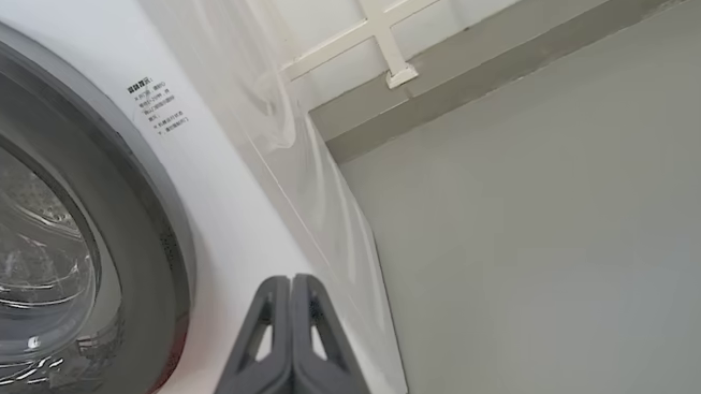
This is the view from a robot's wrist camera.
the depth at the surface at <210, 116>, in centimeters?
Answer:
Approximately 40.8 centimeters.
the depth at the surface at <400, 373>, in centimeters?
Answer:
Approximately 63.5 centimeters.
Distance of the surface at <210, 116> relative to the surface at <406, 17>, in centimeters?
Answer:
Approximately 85.5 centimeters.
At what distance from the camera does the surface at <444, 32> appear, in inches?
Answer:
Approximately 52.3 inches.
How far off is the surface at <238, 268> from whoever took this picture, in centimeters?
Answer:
Approximately 48.0 centimeters.
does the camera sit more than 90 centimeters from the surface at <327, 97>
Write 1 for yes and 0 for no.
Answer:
1
